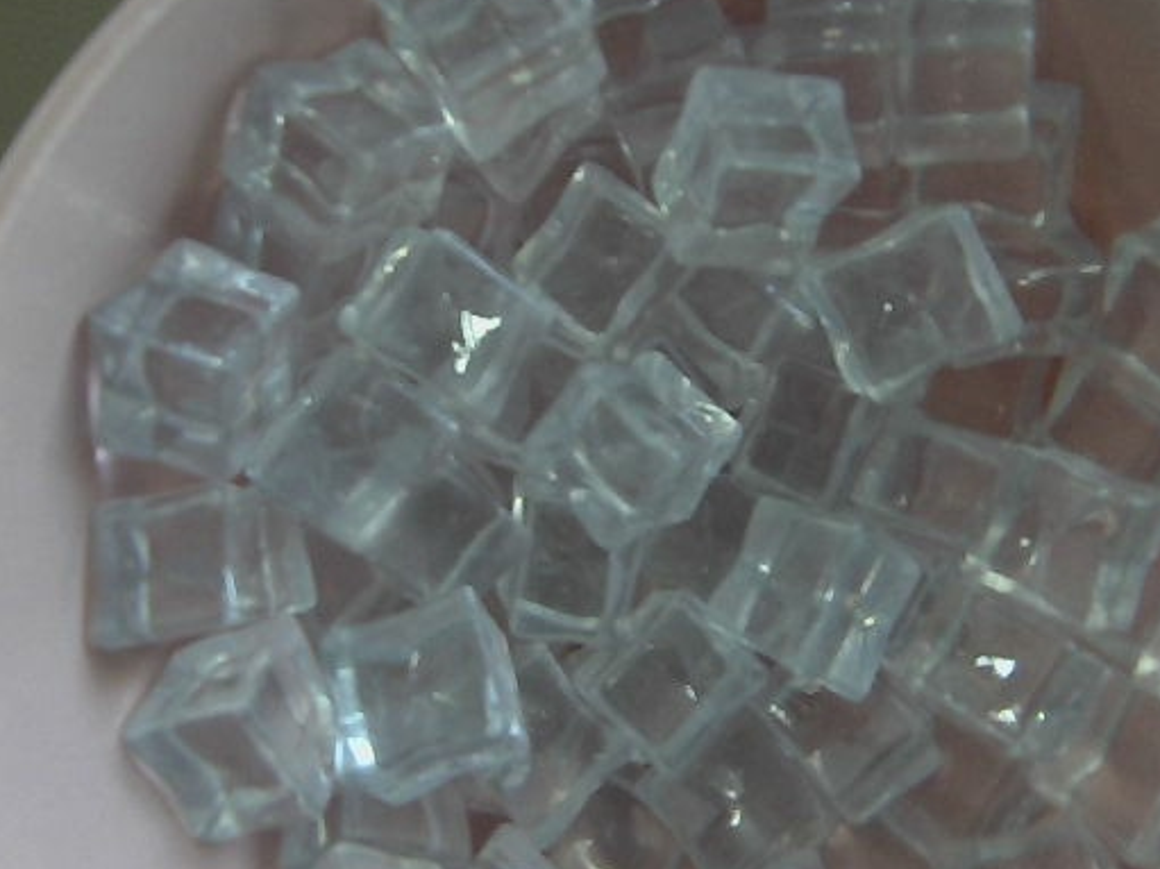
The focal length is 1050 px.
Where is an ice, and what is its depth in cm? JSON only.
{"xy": [232, 733], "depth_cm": 14.8}
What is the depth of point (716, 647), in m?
0.173
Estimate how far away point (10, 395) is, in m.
0.119
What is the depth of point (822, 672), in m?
0.167
